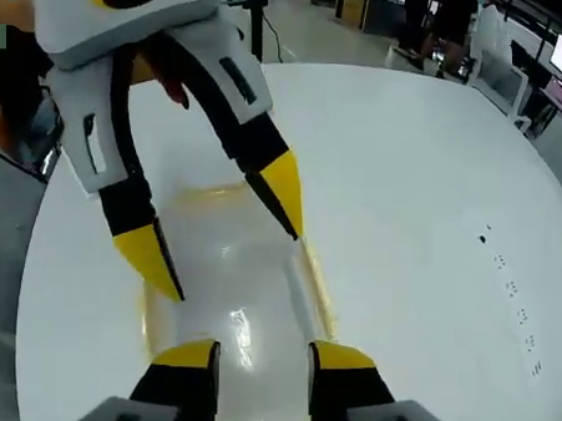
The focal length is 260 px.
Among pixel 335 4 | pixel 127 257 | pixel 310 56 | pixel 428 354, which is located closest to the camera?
pixel 127 257

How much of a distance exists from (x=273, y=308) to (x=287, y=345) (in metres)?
0.04

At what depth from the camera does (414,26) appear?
249.3 centimetres

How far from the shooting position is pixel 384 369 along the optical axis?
0.612 ft

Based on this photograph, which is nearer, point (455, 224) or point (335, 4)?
point (455, 224)

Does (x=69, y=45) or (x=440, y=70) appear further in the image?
(x=440, y=70)

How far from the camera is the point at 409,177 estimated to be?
33.4cm

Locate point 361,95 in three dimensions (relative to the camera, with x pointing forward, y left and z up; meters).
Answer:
(0.467, -0.163, 0.227)

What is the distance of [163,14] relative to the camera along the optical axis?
0.239 feet

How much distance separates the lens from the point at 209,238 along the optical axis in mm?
251

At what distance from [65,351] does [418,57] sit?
384.6 cm

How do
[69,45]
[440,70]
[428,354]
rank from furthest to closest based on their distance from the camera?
[440,70] > [428,354] > [69,45]

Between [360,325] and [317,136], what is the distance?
25.9 cm

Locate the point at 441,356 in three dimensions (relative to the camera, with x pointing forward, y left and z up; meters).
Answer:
(0.192, -0.160, -0.140)

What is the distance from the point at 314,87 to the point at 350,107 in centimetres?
8.7

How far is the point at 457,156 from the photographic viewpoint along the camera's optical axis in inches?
15.27

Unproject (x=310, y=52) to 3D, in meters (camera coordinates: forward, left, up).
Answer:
(2.464, -0.352, 1.703)

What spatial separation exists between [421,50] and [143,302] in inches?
149.81

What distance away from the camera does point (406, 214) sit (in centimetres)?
29.2

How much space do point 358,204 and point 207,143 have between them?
209 mm

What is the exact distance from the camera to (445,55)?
2509 millimetres

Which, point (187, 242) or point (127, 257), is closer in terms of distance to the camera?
point (127, 257)

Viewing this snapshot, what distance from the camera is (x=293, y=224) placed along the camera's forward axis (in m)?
0.15
